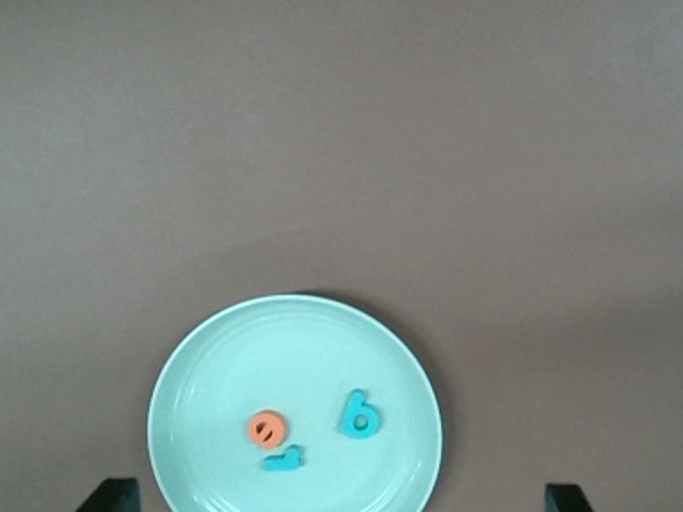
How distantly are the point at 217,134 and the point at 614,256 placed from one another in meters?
0.280

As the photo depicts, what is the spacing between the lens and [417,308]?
47.3 cm

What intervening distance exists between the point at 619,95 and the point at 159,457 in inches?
15.49

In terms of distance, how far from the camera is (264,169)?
0.470 metres

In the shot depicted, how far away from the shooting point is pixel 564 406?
0.471 meters

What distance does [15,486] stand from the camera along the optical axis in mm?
522

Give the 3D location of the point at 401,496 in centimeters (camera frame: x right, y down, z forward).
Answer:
(4.2, 16.9, 48.1)

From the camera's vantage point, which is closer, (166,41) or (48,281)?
(166,41)

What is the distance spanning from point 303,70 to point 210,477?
0.291 meters

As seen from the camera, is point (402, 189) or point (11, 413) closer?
point (402, 189)

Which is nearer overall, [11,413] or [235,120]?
[235,120]

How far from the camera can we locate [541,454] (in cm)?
47.8

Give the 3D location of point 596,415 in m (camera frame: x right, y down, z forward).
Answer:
(0.178, 0.111, 0.469)

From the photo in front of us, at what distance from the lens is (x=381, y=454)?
0.485 m

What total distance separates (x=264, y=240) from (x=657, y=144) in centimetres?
27.1

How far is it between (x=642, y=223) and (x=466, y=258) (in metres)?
0.121

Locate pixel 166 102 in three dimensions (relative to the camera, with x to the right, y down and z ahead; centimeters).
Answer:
(-11.7, -10.4, 47.1)

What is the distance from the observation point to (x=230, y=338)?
48.1cm

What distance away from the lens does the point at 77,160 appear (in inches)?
19.02

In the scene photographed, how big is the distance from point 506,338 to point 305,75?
0.224 meters

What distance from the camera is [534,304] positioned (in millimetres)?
463
